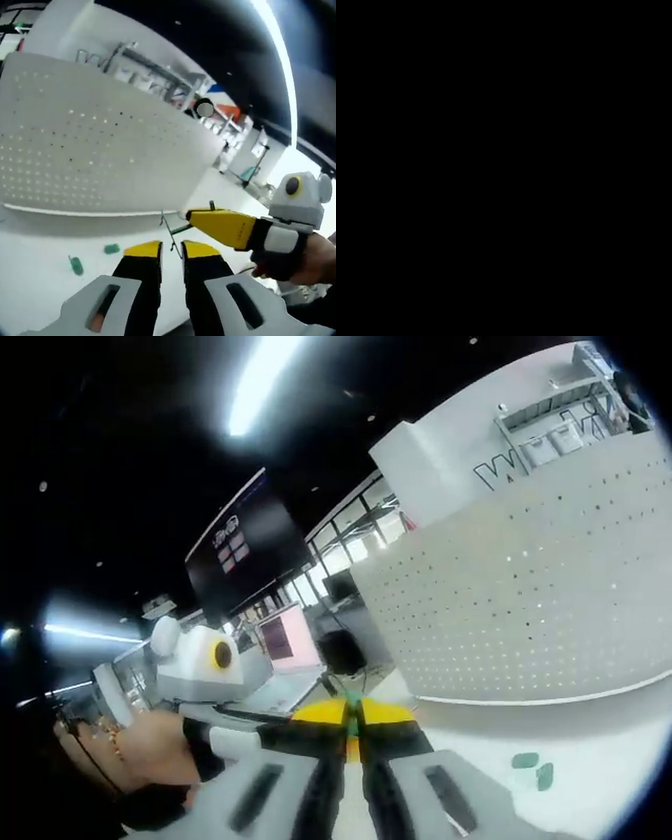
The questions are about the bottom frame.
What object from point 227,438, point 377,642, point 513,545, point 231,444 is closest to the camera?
point 513,545

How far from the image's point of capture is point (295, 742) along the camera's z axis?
6.1cm

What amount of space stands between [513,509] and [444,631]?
9.40 inches

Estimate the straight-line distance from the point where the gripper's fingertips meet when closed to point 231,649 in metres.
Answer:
0.124

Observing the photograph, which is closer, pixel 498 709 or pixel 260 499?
pixel 498 709

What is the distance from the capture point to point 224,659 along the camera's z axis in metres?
0.162

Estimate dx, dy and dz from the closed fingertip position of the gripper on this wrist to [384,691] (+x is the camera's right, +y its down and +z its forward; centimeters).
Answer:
(9.4, 23.8, 49.1)

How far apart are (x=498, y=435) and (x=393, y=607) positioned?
265.6 centimetres

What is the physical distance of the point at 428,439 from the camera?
2184 mm

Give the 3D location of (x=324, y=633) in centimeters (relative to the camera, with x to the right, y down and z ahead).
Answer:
(-36.7, 54.8, 311.2)

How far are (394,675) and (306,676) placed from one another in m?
0.291

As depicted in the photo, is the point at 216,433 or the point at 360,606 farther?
the point at 360,606

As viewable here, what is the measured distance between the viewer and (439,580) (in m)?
0.337

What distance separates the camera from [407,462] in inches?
94.05

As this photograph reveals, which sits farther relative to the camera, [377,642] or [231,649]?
[377,642]

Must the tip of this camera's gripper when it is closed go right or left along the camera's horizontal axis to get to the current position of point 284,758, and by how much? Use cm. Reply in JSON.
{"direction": "left", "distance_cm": 3.1}

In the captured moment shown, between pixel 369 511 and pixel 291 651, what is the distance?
377.1 cm

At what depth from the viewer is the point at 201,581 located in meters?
0.774

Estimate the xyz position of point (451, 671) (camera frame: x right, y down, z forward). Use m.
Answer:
(0.203, 0.154, 0.391)

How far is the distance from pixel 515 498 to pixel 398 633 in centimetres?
34.2

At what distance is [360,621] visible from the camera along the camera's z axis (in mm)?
2563

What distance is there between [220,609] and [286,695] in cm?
42.2

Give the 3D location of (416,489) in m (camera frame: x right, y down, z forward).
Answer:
(0.830, -1.303, 2.481)

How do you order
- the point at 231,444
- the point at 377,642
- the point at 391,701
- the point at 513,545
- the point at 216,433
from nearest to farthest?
the point at 513,545 → the point at 391,701 → the point at 216,433 → the point at 231,444 → the point at 377,642

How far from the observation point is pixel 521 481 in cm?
18.4

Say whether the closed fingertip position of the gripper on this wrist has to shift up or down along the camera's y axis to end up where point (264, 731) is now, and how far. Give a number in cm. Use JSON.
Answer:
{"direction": "down", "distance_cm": 2.8}

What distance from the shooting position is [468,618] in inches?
12.71
